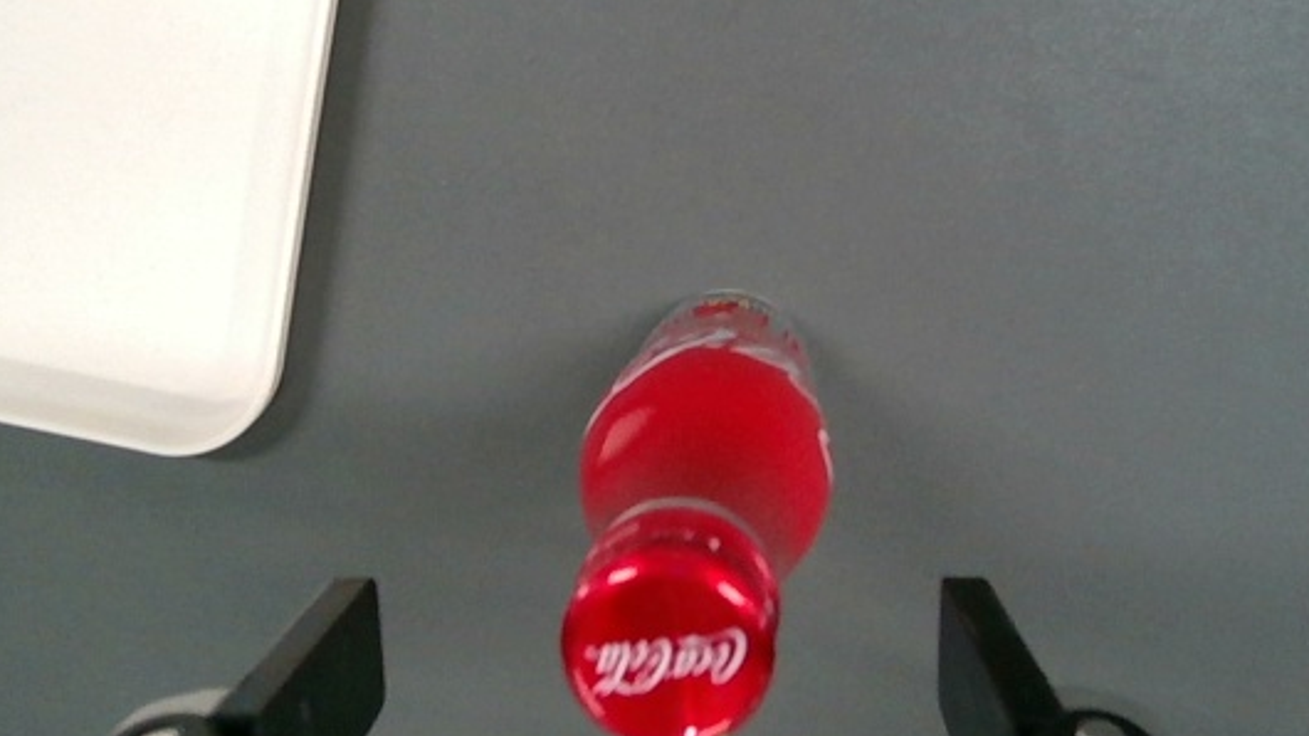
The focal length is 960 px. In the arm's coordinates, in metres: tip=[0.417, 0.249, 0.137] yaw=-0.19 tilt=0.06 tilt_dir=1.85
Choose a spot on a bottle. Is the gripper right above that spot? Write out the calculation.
Bottle: pixel (707, 448)
Spot straight below the gripper: (651, 596)
Offset right in the image ~ 0.010 m
Offset up in the image ~ 0.022 m
Image right, in the arm's axes = (cos(yaw), sin(yaw)) = (cos(-0.19), sin(-0.19)) = (0.982, -0.189)
Image up, in the arm's axes = (-sin(yaw), cos(yaw)) = (0.189, 0.982)
Move = offset right * image right + offset up * image up = 0.010 * (0.982, -0.189) + 0.022 * (0.189, 0.982) = (0.014, 0.020) m
New position = tip + move = (0.417, 0.249) + (0.014, 0.020) = (0.431, 0.269) m
Length of the move = sqrt(0.014**2 + 0.020**2) = 0.024 m
Lined up (within 0.02 m)? 0.024 >= 0.02, so no
